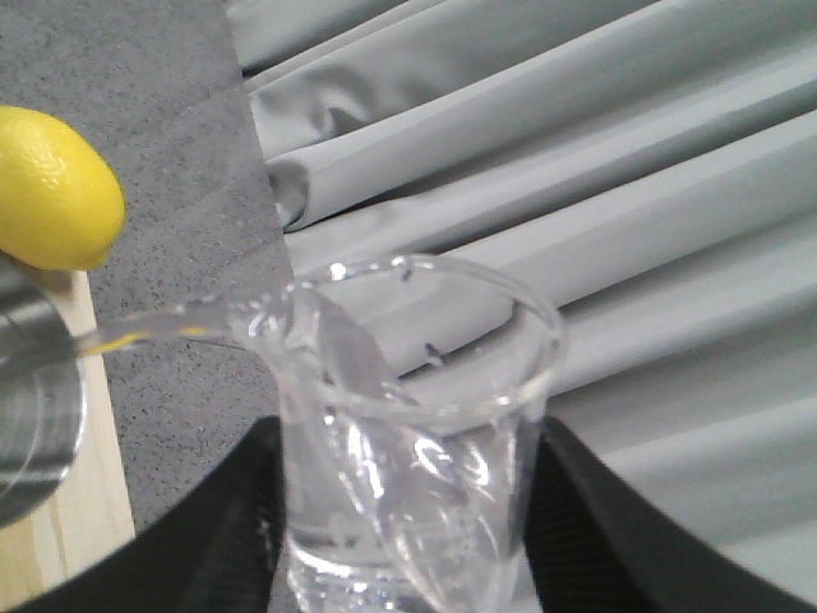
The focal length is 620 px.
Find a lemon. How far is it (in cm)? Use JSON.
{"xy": [60, 192], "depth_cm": 28.9}
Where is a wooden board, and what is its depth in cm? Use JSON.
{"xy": [83, 522], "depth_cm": 30.8}
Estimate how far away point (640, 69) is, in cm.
62.8
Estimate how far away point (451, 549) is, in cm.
10.7
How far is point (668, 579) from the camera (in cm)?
6.7
